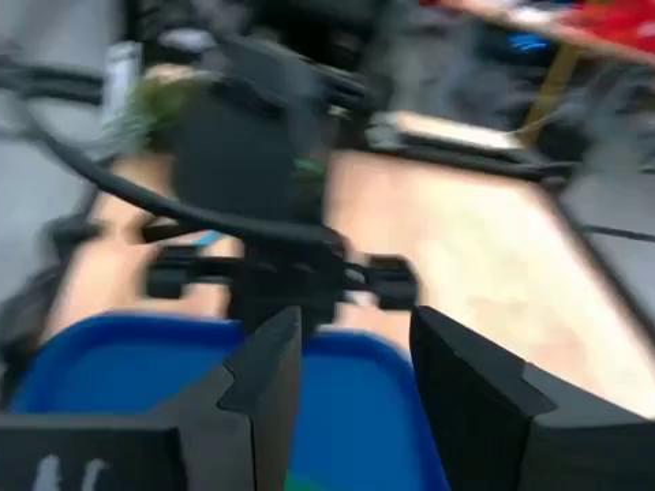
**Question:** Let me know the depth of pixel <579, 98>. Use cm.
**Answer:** 327.3 centimetres

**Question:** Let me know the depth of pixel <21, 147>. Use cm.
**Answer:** 183.7 centimetres

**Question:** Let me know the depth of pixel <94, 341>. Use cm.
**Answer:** 38.5 centimetres

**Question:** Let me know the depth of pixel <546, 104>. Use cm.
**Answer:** 329.5 centimetres

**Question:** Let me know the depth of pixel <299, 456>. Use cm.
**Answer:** 37.0 centimetres

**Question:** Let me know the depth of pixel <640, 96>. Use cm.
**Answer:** 392.4 centimetres

